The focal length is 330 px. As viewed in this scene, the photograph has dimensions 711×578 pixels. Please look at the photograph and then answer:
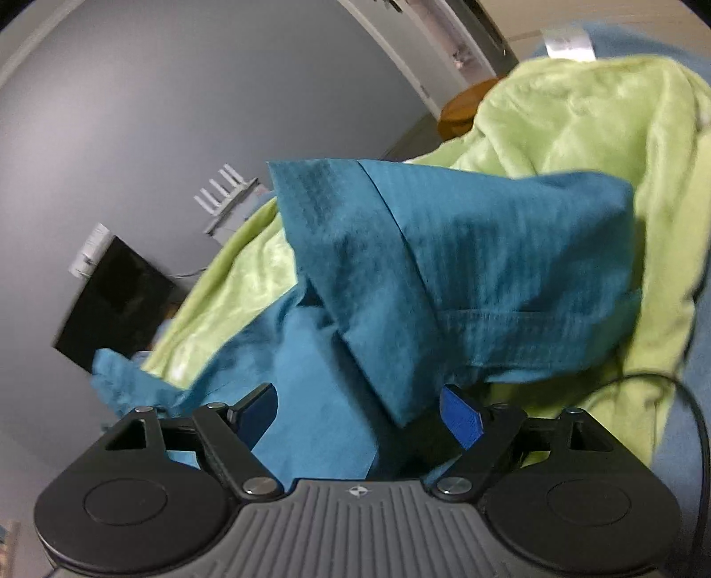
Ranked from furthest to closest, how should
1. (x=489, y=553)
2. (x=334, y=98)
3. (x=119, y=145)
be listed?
(x=334, y=98), (x=119, y=145), (x=489, y=553)

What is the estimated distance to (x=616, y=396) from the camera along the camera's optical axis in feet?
0.45

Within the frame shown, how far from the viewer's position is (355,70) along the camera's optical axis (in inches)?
75.21

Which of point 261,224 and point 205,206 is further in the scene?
point 205,206

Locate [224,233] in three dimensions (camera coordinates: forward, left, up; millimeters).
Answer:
(1732, 761, 429)

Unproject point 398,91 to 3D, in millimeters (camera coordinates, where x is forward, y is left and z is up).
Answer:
(2113, -315, 1671)

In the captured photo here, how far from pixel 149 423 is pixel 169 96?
218.3 centimetres

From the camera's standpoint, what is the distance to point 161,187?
62.30 inches

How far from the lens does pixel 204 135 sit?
5.299ft

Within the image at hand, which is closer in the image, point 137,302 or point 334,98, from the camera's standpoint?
point 137,302

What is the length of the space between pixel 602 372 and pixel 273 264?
0.46 m

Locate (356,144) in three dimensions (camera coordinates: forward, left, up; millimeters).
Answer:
(2074, 12, 1140)

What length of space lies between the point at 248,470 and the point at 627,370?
0.19 m

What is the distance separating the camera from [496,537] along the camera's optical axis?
0.133ft

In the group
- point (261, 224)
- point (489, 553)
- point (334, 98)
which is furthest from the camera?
point (334, 98)

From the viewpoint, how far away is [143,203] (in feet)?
5.11

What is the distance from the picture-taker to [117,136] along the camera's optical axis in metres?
1.35

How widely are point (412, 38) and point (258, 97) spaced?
1.07m

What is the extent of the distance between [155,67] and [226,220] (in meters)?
1.18

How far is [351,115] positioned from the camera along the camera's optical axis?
2000 millimetres

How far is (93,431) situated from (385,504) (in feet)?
8.29

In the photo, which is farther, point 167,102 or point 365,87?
point 365,87

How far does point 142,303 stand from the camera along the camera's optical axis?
1.60 m
